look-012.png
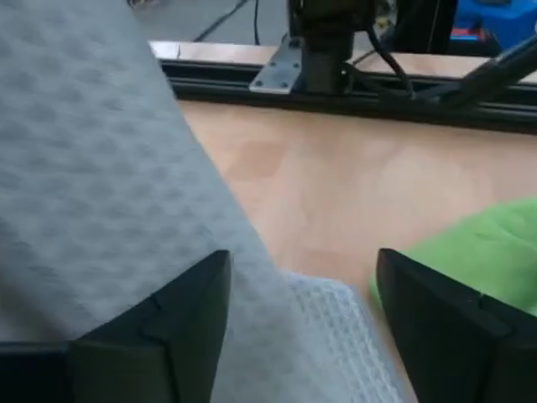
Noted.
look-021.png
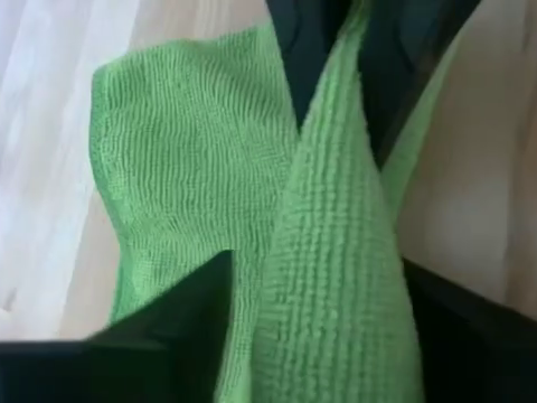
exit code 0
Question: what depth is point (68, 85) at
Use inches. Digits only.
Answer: 8.9

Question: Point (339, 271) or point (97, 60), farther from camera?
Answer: point (97, 60)

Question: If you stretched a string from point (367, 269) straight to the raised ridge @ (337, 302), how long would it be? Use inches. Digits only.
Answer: 0.3

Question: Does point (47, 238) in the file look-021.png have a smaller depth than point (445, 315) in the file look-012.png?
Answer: no

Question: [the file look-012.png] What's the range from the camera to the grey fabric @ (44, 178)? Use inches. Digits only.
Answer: 3.5

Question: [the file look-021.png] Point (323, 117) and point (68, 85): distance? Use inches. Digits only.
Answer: 8.3

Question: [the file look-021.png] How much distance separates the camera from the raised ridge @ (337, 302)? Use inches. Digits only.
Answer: 2.6

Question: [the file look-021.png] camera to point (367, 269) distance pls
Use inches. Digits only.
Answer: 2.7

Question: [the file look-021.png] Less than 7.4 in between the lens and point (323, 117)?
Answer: yes

